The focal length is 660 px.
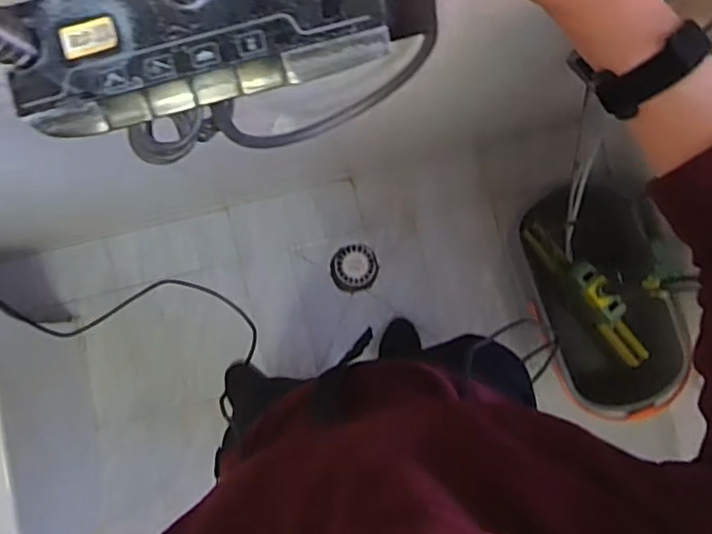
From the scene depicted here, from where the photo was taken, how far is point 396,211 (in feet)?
4.775

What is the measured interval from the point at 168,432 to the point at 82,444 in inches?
6.90

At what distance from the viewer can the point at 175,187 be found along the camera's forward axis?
1.434 metres

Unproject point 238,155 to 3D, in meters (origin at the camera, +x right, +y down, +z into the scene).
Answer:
(-0.252, -0.240, 1.424)

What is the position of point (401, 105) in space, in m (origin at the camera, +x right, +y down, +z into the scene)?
(0.097, -0.342, 1.399)

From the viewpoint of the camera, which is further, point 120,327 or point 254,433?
point 120,327

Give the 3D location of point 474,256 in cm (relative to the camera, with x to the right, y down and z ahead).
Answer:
(26.3, -2.3, 145.9)

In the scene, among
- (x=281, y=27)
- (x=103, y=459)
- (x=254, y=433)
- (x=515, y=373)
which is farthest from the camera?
(x=103, y=459)

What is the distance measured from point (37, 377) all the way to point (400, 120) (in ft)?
2.946

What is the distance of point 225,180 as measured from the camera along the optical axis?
1442mm

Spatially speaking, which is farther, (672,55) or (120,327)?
(120,327)

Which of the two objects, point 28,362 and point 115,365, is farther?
point 115,365

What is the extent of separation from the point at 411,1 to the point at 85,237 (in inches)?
50.00

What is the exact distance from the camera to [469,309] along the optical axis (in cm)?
146.0

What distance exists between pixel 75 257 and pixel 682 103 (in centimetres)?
135.9

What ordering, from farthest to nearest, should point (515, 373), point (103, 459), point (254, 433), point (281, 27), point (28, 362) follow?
point (103, 459), point (28, 362), point (515, 373), point (254, 433), point (281, 27)

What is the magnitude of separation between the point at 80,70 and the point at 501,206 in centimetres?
117.3

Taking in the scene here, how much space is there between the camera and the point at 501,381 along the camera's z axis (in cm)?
66.5

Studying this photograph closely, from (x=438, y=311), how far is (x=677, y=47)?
110.9 centimetres

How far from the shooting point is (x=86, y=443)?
1408 mm

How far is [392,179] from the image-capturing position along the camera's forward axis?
1445 mm

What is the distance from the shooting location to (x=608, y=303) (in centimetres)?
128.7

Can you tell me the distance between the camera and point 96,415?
1456 millimetres
